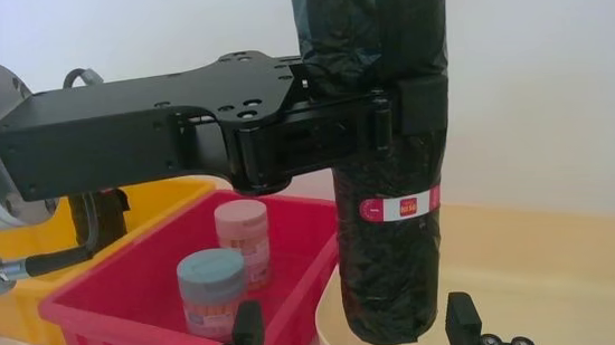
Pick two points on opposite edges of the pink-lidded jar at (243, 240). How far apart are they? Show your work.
Physical size ≈ 8.7 cm
Endpoints: (238, 200), (251, 289)
Size in the image = √((251 - 238)² + (289 - 200)²) = 90 px
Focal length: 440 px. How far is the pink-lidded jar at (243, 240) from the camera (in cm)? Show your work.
Depth = focal length · physical size / size in the image = 440 · 8.7 / 90 = 42.5 cm
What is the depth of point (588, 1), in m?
0.369
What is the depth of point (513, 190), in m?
0.455
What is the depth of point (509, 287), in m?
0.430
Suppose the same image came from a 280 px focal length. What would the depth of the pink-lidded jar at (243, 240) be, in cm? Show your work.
Depth = focal length · physical size / size in the image = 280 · 8.7 / 90 = 27.1 cm
